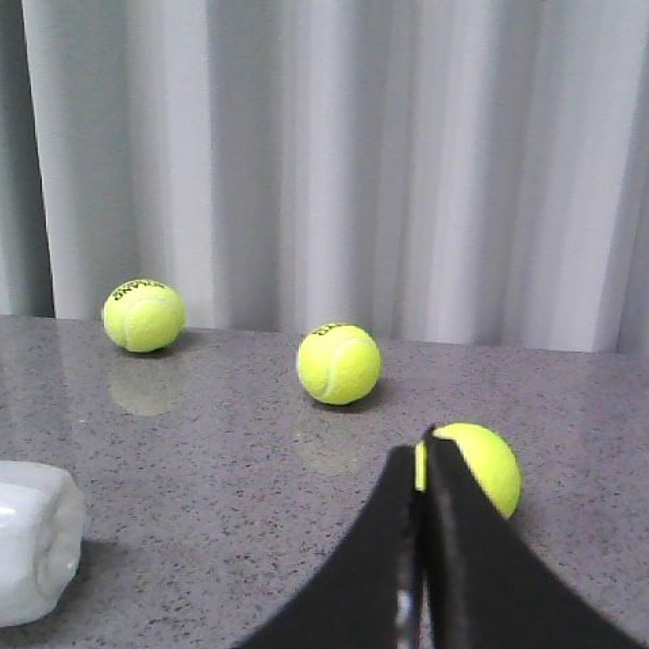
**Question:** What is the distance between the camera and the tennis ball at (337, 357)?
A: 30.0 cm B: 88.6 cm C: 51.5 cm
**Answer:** C

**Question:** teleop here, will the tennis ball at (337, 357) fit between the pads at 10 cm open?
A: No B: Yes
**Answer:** B

